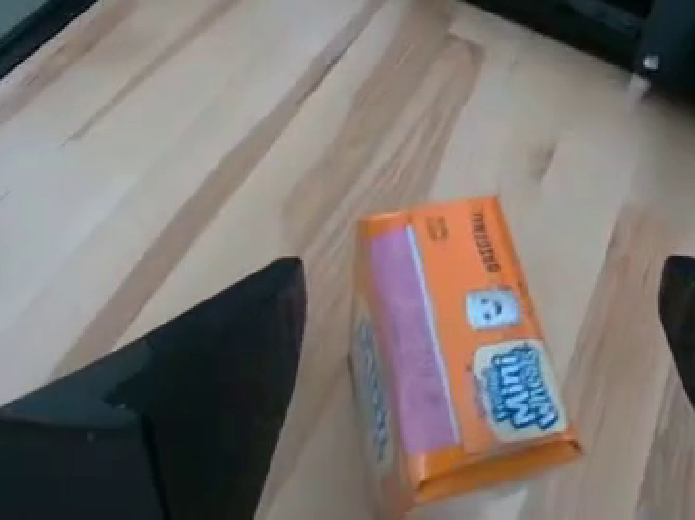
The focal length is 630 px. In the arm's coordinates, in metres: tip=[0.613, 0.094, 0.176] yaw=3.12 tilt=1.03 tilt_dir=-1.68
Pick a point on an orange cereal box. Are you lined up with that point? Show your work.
Orange cereal box: pixel (468, 428)
Where the gripper would land if it went straight down: (444, 374)
Error right in the picture: about 0.005 m
Error up in the picture: about -0.012 m
Picture right, in the arm's axes = (cos(yaw), sin(yaw)) = (cos(3.12), sin(3.12)) = (-1.000, 0.022)
Picture up, in the arm's axes = (-sin(yaw), cos(yaw)) = (-0.022, -1.000)
Move = error right * picture right + error up * picture up = 0.005 * (-1.000, 0.022) + (-0.012) * (-0.022, -1.000) = (-0.005, 0.012) m
Target = tip + move = (0.613, 0.094) + (-0.005, 0.012) = (0.608, 0.106) m
Distance to move = sqrt((-0.005)^2 + 0.012^2) = 0.013 m
Lined up (within 0.02 m)? 0.013 < 0.02, so yes
